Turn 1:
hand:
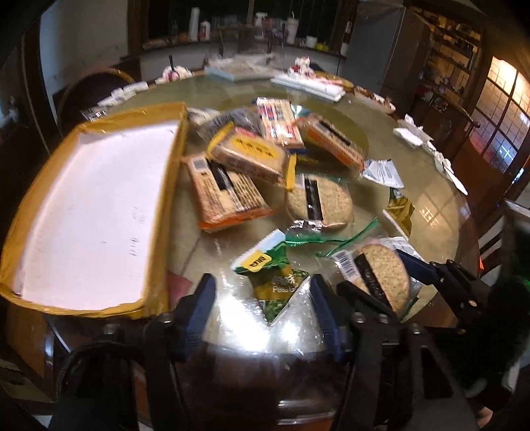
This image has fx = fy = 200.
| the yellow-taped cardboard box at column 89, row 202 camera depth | 18.3cm |
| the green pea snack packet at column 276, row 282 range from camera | 14.0cm |
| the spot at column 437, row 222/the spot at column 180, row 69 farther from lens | The spot at column 180, row 69 |
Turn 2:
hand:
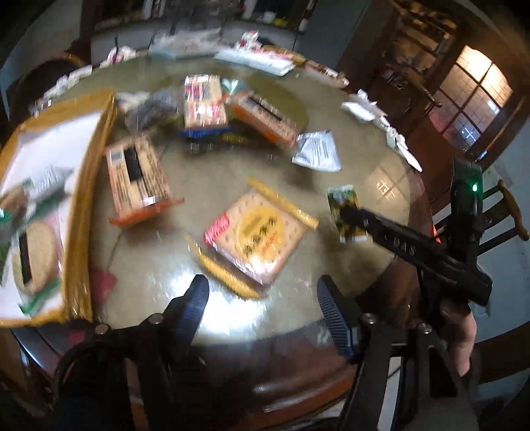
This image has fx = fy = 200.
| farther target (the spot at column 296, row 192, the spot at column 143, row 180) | The spot at column 296, row 192 |
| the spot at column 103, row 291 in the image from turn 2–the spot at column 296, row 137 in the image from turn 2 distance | 30.1cm |
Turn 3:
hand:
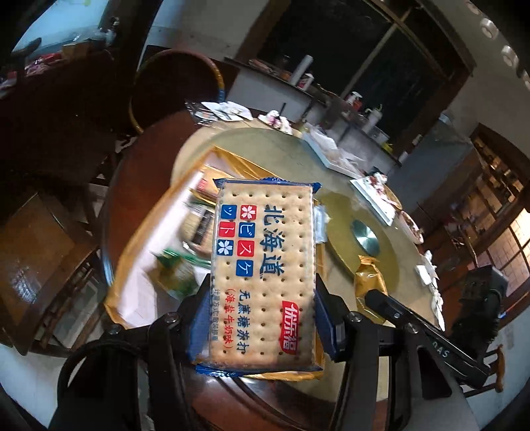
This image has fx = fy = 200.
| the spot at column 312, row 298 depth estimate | 9.8cm |
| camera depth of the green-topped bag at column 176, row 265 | 18.2cm |
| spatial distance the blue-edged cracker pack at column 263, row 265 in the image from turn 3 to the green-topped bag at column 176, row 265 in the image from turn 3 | 11.7cm |
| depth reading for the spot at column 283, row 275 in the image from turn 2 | 21.3cm |
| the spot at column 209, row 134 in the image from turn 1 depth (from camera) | 25.1cm |
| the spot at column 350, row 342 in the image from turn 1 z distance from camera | 6.8cm |
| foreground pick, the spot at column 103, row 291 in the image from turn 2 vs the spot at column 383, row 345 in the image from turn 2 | The spot at column 383, row 345 in the image from turn 2 |
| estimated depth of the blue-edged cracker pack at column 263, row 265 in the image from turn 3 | 10.2cm |
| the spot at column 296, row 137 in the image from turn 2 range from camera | 26.5cm |
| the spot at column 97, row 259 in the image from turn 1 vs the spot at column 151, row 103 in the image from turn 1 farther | The spot at column 151, row 103 in the image from turn 1 |
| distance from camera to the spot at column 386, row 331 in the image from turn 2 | 6.5cm |
